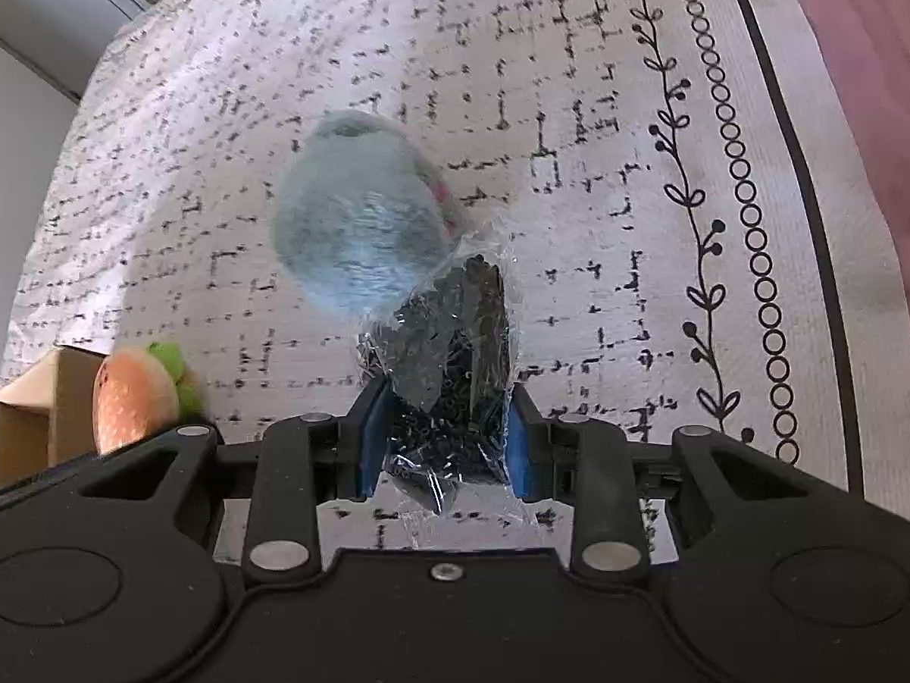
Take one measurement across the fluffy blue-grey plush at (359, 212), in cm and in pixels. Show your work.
Real size ≈ 7.3 cm
Endpoints: (294, 277), (420, 154)
Size in pixels = √((420 − 294)² + (277 − 154)²) = 176 px
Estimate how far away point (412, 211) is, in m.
0.213
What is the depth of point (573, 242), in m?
0.250
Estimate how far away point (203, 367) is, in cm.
32.0
